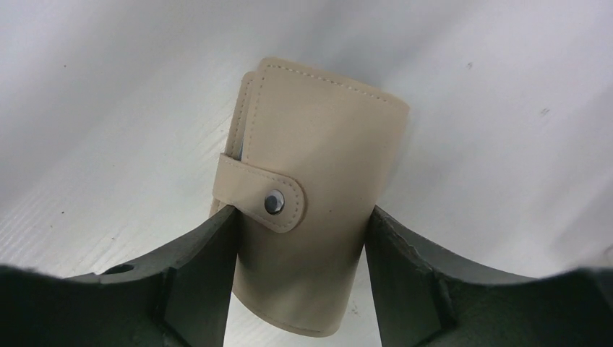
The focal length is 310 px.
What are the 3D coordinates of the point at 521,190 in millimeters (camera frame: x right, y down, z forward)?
(109, 8, 156)

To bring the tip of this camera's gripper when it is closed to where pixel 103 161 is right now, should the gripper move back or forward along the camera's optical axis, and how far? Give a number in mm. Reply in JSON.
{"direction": "forward", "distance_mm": 19}

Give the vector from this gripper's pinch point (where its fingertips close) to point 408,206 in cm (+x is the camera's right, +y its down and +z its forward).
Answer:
(5.5, 0.0, 1.1)

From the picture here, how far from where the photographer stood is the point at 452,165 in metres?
0.16

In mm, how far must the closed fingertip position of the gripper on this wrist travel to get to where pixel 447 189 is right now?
75

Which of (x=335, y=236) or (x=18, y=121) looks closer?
(x=335, y=236)

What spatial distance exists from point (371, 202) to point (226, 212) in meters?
0.06

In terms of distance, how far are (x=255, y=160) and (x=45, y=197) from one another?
0.434 feet

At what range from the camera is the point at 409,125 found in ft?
0.52

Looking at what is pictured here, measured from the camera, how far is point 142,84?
16.4 cm

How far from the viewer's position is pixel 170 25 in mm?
160

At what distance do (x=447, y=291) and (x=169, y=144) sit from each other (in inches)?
5.89

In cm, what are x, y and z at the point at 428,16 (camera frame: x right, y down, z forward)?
(6.1, -7.7, 15.2)

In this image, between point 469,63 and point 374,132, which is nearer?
point 374,132

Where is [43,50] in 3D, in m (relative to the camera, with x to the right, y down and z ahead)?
(-0.140, -0.066, 0.165)

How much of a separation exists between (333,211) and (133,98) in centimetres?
12.3

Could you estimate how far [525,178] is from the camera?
0.511 feet

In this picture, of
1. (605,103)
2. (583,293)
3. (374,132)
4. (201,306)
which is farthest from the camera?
(605,103)

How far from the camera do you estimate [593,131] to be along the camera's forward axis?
152 mm

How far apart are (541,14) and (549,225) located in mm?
104

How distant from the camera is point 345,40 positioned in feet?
0.51

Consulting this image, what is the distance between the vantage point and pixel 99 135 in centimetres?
16.7

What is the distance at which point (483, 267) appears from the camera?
0.08 meters

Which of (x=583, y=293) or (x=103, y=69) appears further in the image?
(x=103, y=69)

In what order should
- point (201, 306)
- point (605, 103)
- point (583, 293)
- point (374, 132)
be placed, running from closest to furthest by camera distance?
point (583, 293), point (201, 306), point (374, 132), point (605, 103)

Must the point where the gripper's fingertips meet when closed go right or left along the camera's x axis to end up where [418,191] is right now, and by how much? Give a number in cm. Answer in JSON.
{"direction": "right", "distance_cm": 6.0}

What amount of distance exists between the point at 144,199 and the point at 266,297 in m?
0.09
